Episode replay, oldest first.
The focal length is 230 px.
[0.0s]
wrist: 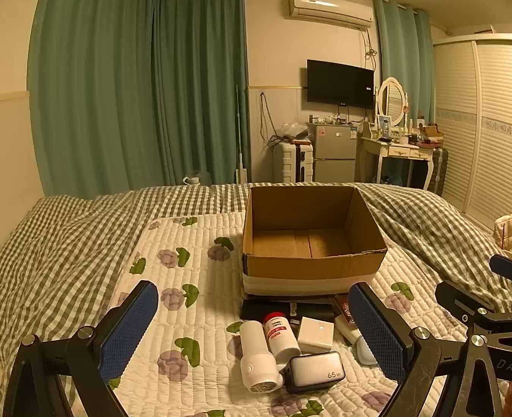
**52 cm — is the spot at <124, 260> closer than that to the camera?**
yes

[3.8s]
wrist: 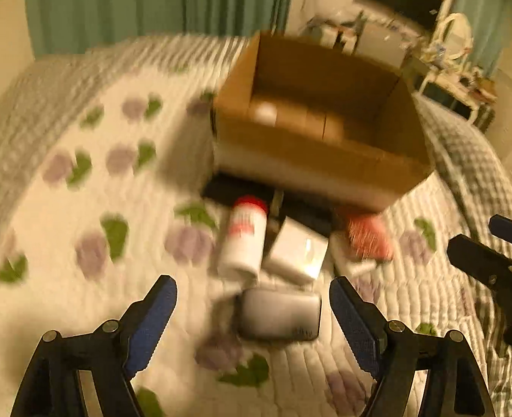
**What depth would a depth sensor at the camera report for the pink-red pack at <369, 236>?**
23 cm

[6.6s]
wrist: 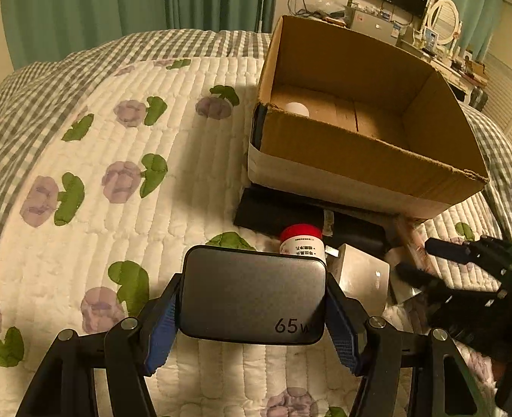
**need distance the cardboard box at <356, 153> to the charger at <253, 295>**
11 cm

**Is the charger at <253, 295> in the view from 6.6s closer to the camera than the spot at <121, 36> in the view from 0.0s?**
yes

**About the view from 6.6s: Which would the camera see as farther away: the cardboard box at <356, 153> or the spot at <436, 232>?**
the spot at <436, 232>

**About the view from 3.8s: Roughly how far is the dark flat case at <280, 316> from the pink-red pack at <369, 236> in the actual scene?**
14 cm

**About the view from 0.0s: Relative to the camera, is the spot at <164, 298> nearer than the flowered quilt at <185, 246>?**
yes

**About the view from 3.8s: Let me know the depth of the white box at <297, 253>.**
21 cm

